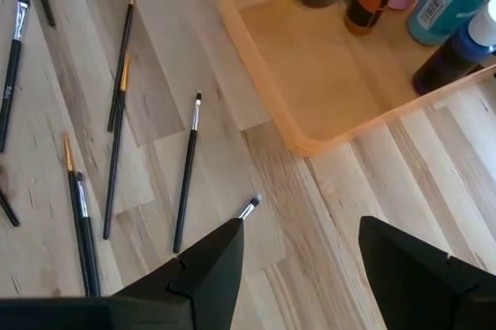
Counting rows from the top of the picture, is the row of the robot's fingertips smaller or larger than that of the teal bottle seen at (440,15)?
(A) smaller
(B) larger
B
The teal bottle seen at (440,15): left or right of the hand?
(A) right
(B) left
A
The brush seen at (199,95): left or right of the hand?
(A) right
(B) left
B
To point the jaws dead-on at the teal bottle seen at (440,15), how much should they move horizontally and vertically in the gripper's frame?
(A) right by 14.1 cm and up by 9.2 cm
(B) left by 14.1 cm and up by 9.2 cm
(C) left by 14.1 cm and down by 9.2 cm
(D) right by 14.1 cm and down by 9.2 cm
A
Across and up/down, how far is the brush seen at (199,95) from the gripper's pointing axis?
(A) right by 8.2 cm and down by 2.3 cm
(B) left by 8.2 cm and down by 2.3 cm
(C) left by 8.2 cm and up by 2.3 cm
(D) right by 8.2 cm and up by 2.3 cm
C
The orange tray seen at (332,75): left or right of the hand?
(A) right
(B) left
A
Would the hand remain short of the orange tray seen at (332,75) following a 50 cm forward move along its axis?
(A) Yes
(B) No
B
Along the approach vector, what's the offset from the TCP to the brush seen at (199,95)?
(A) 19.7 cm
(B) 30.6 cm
A
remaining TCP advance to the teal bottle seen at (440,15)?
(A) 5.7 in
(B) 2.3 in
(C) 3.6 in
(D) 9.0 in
D
